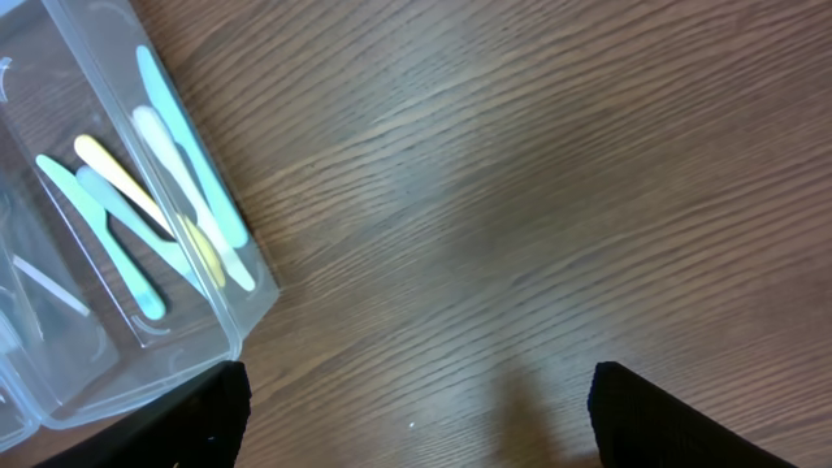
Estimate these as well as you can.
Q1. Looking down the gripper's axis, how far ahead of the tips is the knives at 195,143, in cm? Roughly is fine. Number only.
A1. 27

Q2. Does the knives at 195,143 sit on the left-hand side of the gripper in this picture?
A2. yes

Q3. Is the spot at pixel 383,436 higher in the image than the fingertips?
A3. no

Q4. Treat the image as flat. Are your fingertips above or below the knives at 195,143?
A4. below

